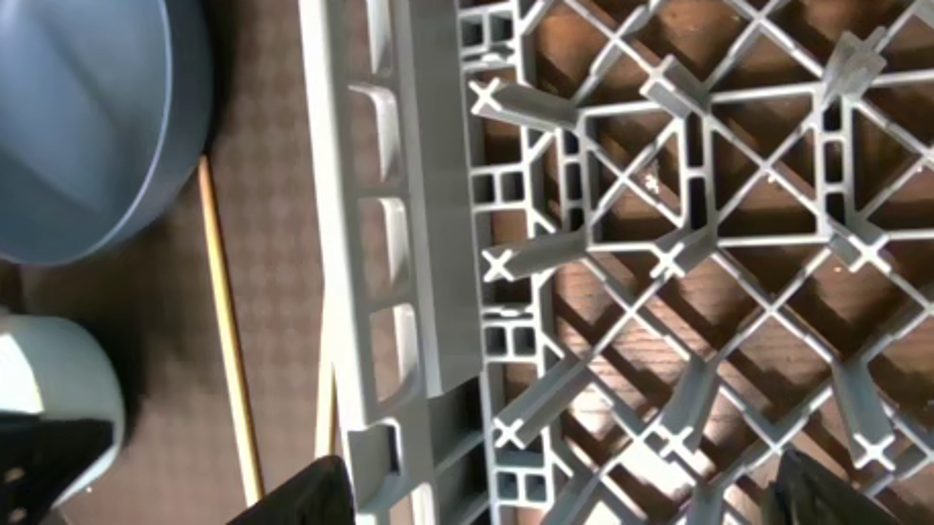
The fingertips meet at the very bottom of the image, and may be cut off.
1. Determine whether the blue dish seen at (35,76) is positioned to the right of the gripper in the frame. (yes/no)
no
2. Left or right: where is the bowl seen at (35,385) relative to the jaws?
left
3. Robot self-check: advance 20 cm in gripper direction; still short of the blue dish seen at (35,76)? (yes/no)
yes
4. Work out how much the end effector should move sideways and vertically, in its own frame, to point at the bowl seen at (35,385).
263 mm left; 122 mm down
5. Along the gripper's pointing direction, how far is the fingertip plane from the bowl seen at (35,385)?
206 mm
